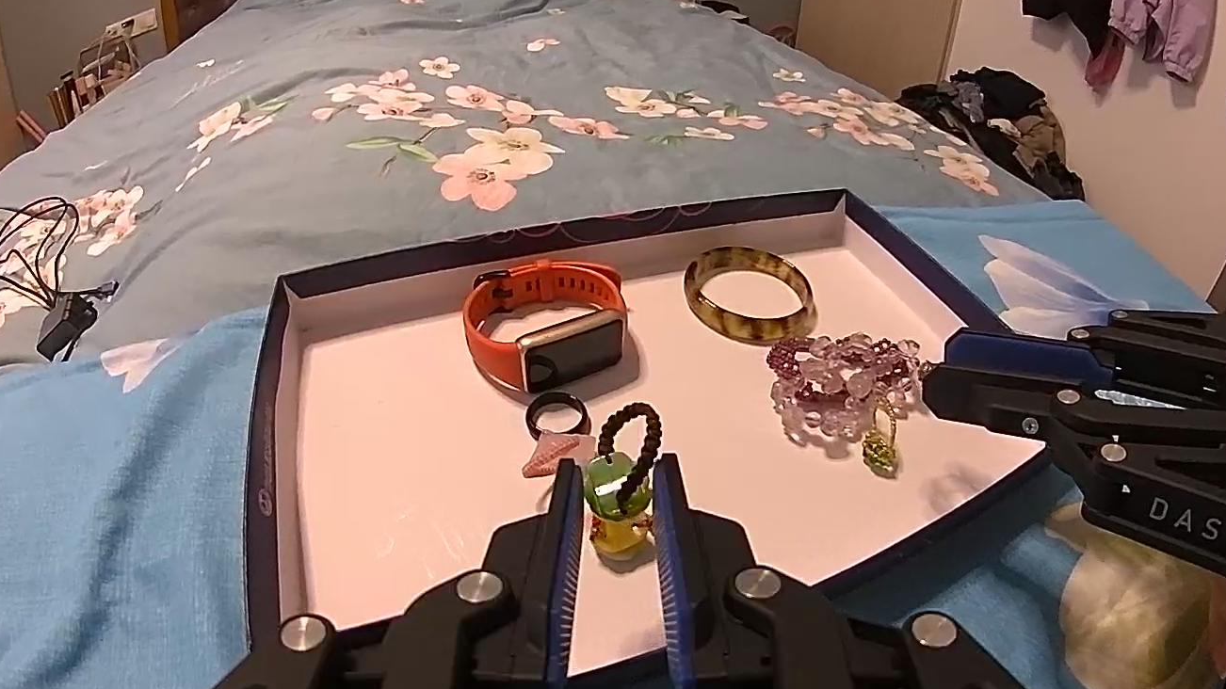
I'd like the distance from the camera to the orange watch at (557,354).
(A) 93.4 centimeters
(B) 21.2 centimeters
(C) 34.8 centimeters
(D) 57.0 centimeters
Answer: (B) 21.2 centimeters
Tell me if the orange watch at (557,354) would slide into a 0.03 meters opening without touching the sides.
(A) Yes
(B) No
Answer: (B) No
